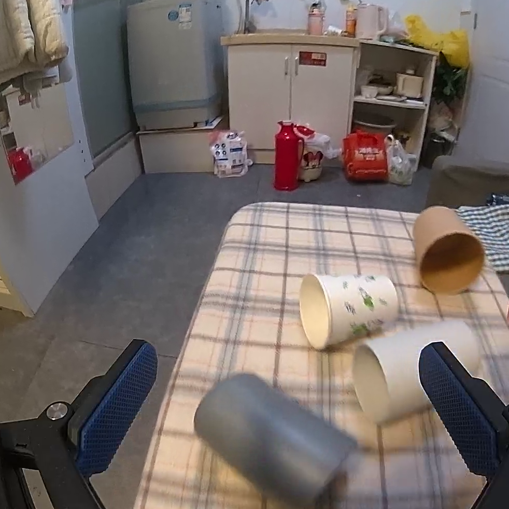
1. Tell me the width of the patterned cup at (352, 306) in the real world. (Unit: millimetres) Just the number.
58
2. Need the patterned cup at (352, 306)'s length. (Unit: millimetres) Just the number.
100
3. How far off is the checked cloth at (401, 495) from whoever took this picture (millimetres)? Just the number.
187
